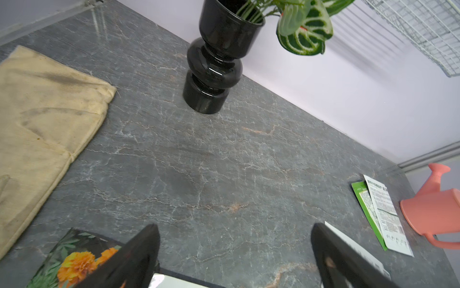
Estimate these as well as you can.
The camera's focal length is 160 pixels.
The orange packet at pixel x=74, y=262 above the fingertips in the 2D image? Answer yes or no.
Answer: no
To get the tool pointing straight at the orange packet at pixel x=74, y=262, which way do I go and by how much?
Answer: left: 162 millimeters / down: 89 millimeters
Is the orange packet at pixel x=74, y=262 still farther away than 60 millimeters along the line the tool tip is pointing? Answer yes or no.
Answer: no
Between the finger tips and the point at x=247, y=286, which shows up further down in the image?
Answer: the point at x=247, y=286
